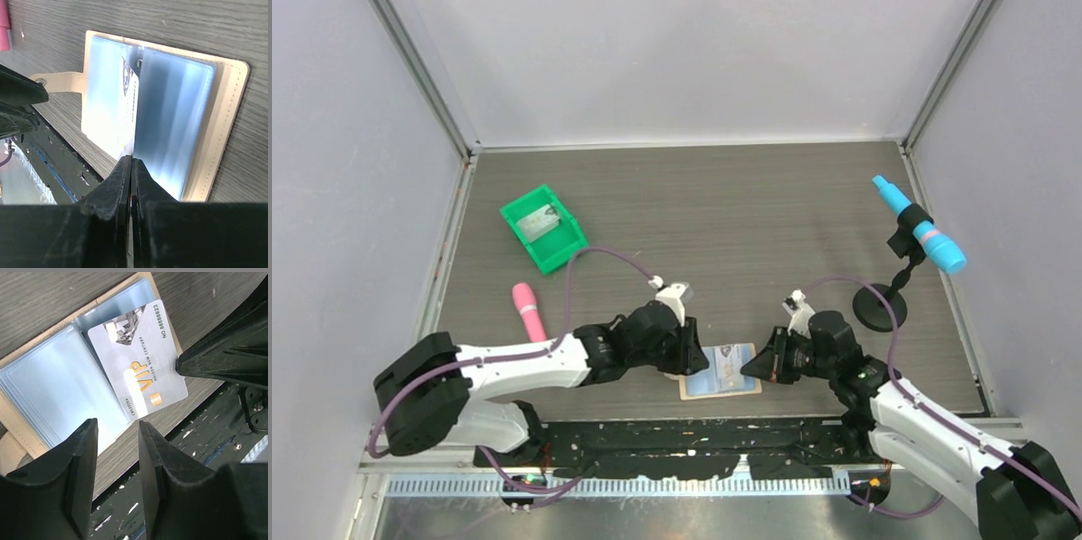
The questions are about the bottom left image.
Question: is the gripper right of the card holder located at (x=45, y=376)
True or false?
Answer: true

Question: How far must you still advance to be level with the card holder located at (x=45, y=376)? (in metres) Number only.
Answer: 0.041

